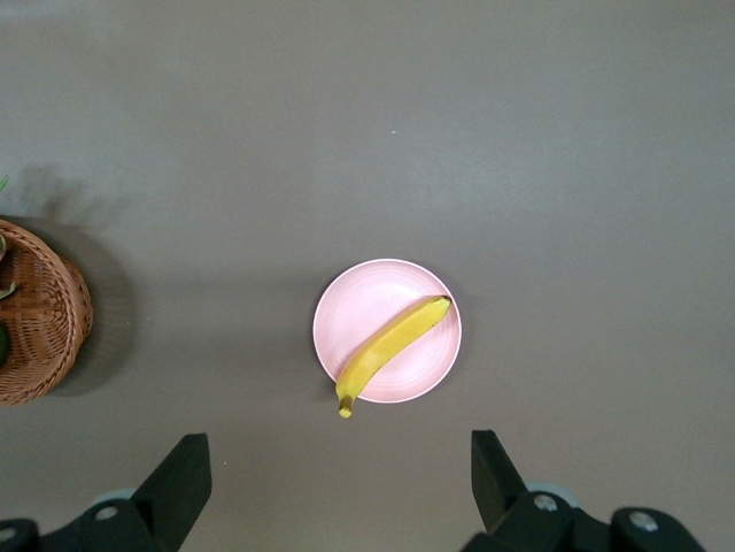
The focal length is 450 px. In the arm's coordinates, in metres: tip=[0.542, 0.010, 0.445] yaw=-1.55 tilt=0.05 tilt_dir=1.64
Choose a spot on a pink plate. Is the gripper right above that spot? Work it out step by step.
Pink plate: pixel (373, 290)
Going straight down, the gripper lands at: (376, 283)
Error right in the picture ≈ -0.004 m
Error up in the picture ≈ -0.009 m
Picture right, in the arm's axes = (cos(yaw), sin(yaw)) = (cos(-1.55), sin(-1.55)) = (0.021, -1.000)
Picture up, in the arm's axes = (-sin(yaw), cos(yaw)) = (1.000, 0.021)
Move = error right × picture right + error up × picture up = -0.004 × (0.021, -1.000) + (-0.009) × (1.000, 0.021) = (-0.009, 0.004) m
Target = tip + move = (0.542, 0.010) + (-0.009, 0.004) = (0.533, 0.014) m
Length of the move = √((-0.009)² + 0.004²) = 0.010 m
Lined up (within 0.02 m)? 0.010 < 0.02, so yes
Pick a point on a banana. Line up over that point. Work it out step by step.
Banana: pixel (427, 313)
Going straight down, the gripper lands at: (376, 283)
Error right in the picture ≈ 0.066 m
Error up in the picture ≈ -0.034 m
Picture right, in the arm's axes = (cos(yaw), sin(yaw)) = (cos(-1.55), sin(-1.55)) = (0.021, -1.000)
Picture up, in the arm's axes = (-sin(yaw), cos(yaw)) = (1.000, 0.021)
Move = error right × picture right + error up × picture up = 0.066 × (0.021, -1.000) + (-0.034) × (1.000, 0.021) = (-0.033, -0.067) m
Target = tip + move = (0.542, 0.010) + (-0.033, -0.067) = (0.509, -0.057) m
Length of the move = √((-0.033)² + (-0.067)²) = 0.075 m
Lined up before the move (within 0.02 m)? 0.075 ≥ 0.02, so no
